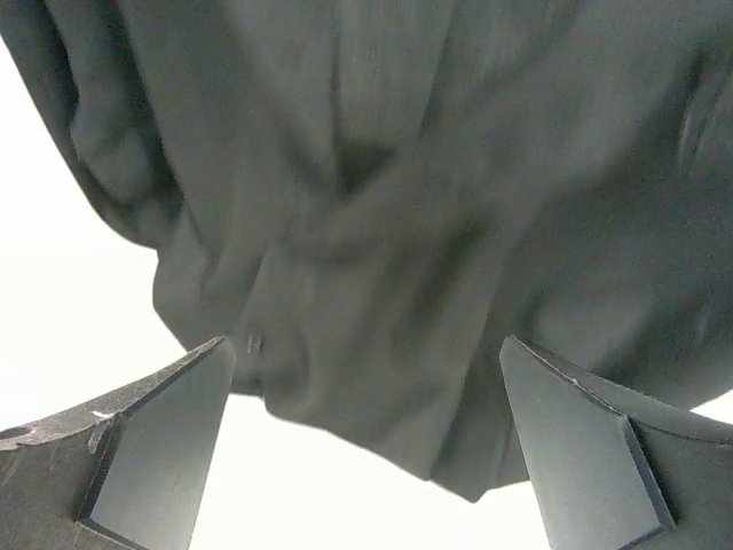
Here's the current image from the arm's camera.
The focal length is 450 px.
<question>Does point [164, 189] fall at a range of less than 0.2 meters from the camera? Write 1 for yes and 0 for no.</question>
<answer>0</answer>
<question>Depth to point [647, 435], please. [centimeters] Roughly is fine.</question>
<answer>7 centimeters.</answer>
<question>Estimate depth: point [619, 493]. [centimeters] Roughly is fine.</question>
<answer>About 8 centimeters from the camera.</answer>
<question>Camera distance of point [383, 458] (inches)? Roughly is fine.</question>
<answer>That's 13 inches.</answer>
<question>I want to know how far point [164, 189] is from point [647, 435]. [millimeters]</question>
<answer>Best guess: 313 millimeters.</answer>
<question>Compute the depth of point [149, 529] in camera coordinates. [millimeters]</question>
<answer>About 93 millimeters.</answer>
